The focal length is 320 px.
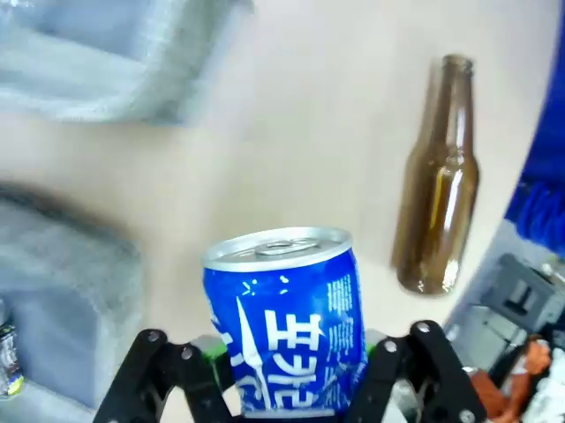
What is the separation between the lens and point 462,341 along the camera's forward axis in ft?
5.00

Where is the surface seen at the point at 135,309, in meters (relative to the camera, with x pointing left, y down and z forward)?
(0.105, 0.065, 0.204)

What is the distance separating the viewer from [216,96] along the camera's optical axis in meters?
0.20

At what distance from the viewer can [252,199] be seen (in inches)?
9.08

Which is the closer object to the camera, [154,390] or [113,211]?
[154,390]

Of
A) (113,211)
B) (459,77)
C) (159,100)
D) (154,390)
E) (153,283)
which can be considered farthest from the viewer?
(153,283)

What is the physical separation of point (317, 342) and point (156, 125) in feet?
0.59

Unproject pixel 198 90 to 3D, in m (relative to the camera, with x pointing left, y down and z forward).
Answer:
(0.056, -0.085, 0.193)

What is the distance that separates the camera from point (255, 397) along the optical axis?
0.09 m

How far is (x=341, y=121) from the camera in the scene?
22.1 centimetres

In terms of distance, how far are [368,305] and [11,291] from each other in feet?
1.11

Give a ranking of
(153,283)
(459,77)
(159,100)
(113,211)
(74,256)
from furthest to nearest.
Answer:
(153,283)
(113,211)
(459,77)
(74,256)
(159,100)

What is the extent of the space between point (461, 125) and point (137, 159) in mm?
231

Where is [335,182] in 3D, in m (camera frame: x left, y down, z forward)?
(-0.040, -0.027, 0.237)

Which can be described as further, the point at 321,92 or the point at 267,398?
the point at 321,92

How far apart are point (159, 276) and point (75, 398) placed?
0.21 m

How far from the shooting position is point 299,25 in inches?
7.60

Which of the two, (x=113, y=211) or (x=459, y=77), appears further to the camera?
(x=113, y=211)

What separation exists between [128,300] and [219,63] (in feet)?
0.55

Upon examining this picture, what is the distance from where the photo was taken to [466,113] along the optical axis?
0.633 ft

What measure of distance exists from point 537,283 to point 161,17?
5.758 feet

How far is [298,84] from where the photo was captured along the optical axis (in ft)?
0.68

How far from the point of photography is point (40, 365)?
24.2cm
